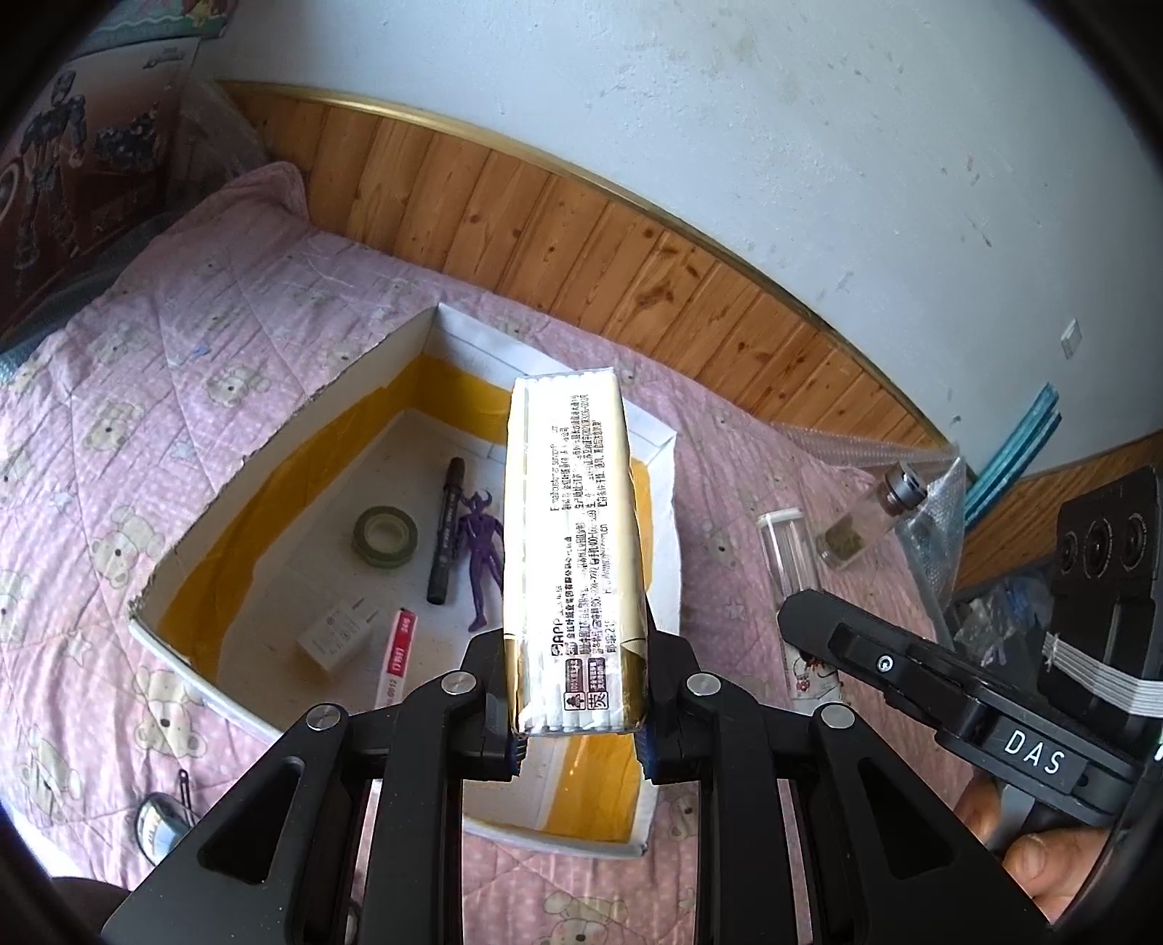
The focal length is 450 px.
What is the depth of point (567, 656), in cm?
7.0
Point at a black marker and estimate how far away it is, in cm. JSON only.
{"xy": [445, 538], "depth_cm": 32.1}
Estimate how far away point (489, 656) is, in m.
0.088
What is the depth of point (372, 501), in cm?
32.4
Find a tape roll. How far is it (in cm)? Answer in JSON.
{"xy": [384, 536], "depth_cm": 30.6}
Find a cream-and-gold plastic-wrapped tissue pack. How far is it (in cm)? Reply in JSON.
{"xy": [573, 552], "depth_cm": 7.9}
